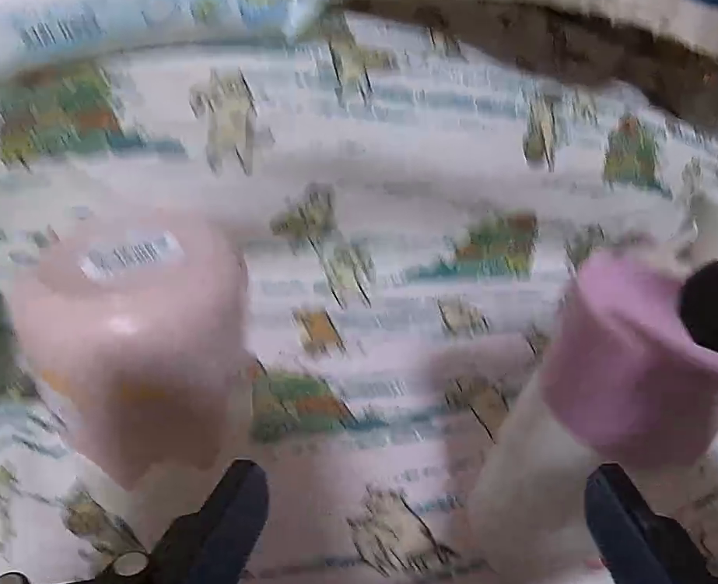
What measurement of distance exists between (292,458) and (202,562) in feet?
0.388

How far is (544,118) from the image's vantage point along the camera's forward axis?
28.9 cm

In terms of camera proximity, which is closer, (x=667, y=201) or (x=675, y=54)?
(x=667, y=201)

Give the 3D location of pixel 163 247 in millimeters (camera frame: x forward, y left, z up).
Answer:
(150, 65, 16)

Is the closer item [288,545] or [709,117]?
[288,545]

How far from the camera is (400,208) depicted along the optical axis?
0.969 feet

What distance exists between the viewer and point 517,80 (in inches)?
11.07

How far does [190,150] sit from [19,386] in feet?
0.523

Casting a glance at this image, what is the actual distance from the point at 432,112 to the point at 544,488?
0.702ft

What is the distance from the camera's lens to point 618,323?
0.107m

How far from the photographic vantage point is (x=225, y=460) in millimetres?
164

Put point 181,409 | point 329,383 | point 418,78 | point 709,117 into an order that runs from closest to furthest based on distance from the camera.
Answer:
1. point 181,409
2. point 329,383
3. point 418,78
4. point 709,117

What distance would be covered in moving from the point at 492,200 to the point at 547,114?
0.071m

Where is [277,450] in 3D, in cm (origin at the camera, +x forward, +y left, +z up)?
(19.4, 3.6, -6.6)

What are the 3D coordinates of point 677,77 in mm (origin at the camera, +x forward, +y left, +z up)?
(410, -342, 253)

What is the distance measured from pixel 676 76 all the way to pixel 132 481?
604 millimetres

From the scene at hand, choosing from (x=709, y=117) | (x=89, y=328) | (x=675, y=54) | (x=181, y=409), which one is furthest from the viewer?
(x=675, y=54)

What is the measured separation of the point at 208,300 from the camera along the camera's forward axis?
140 mm

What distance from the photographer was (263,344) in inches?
10.07

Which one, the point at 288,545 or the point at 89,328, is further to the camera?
the point at 288,545

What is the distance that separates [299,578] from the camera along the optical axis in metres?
0.144

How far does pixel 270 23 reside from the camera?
0.217m

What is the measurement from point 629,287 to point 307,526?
5.48 inches
